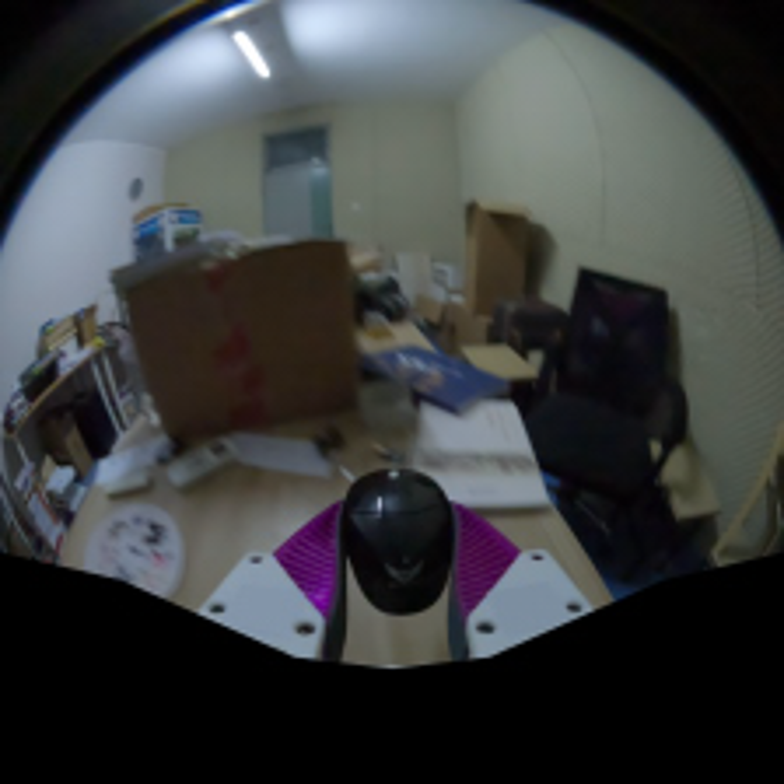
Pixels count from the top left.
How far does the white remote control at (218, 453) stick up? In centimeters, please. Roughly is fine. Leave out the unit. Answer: 2
